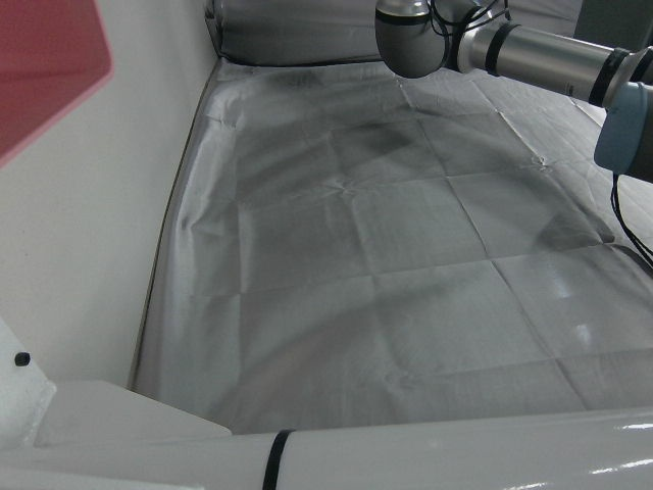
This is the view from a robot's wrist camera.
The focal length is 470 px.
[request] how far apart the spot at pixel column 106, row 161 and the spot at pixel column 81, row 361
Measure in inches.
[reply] Roughly 8.5 in
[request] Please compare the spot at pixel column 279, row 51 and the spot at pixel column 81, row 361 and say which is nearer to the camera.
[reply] The spot at pixel column 81, row 361
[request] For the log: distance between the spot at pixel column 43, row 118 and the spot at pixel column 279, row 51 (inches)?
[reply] Roughly 41.4 in
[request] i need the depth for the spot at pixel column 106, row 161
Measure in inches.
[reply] Roughly 20.3 in
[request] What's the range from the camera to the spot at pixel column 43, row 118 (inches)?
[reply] Roughly 9.4 in
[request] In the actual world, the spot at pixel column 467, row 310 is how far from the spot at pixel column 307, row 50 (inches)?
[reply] Roughly 34.1 in
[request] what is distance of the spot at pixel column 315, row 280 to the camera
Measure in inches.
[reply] Roughly 25.6 in
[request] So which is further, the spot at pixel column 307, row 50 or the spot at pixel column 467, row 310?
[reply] The spot at pixel column 307, row 50
